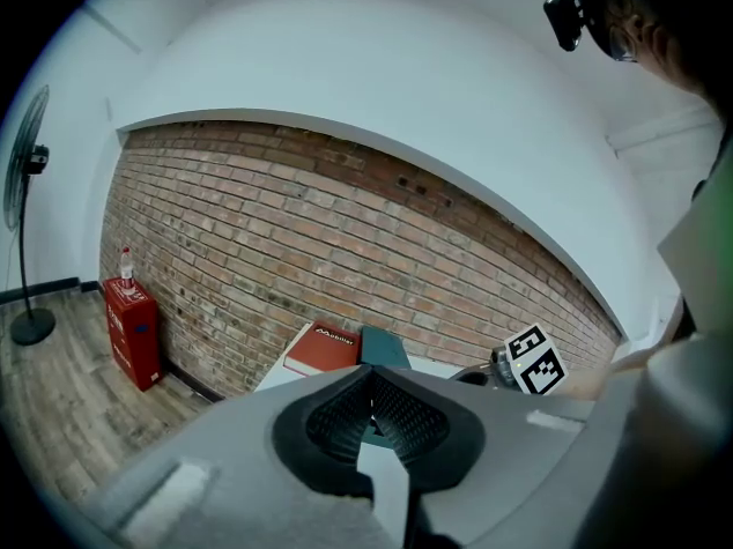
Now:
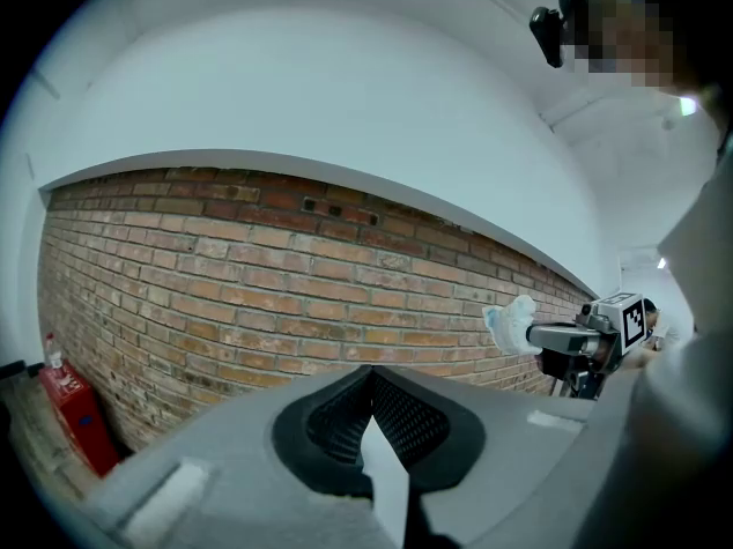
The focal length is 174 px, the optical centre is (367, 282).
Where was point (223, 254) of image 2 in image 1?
[329, 205]
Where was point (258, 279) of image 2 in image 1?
[354, 229]
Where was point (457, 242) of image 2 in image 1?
[508, 236]
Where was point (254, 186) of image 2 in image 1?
[361, 158]
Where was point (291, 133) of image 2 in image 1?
[404, 126]
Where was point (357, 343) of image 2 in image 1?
[417, 295]
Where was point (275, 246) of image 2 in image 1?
[372, 208]
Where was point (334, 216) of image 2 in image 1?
[420, 194]
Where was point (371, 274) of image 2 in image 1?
[439, 244]
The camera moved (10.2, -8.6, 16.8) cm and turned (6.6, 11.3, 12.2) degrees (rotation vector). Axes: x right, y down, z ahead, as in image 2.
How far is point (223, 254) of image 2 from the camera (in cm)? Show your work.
In image 1: (329, 205)
Lens distortion: too large to triangulate
Estimated depth ≈ 40.6 cm
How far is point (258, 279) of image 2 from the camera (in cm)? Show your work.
In image 1: (354, 229)
Lens distortion: too large to triangulate
Estimated depth ≈ 43.2 cm
